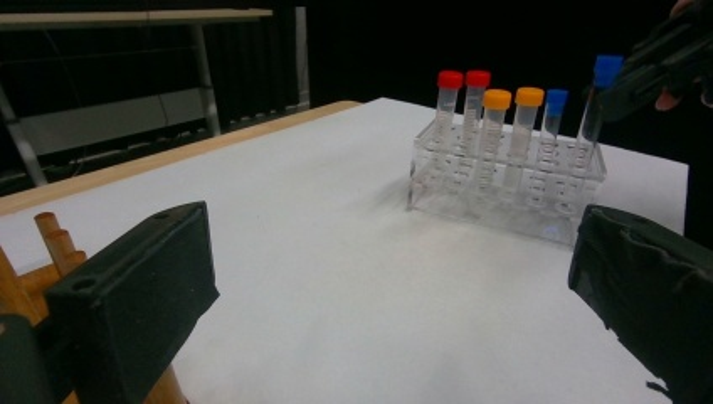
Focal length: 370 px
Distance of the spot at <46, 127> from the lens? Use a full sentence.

From where the picture was taken, the spot at <46, 127> is about 138.8 centimetres away.

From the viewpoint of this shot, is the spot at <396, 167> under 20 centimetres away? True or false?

False.

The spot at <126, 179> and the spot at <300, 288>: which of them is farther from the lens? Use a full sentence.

For the spot at <126, 179> versus the spot at <300, 288>, the deeper object is the spot at <126, 179>.

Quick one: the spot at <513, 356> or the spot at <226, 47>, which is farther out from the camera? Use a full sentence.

Of the spot at <226, 47> and the spot at <513, 356>, the more distant from the viewpoint is the spot at <226, 47>.

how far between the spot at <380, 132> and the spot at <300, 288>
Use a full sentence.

A straight line from the spot at <380, 132> to the spot at <300, 288> would be 35.4 centimetres long.

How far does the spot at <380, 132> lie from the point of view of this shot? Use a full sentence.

The spot at <380, 132> has a depth from the camera of 56.6 centimetres.

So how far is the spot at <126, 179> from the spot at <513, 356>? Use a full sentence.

The distance of the spot at <126, 179> from the spot at <513, 356> is about 42.5 centimetres.

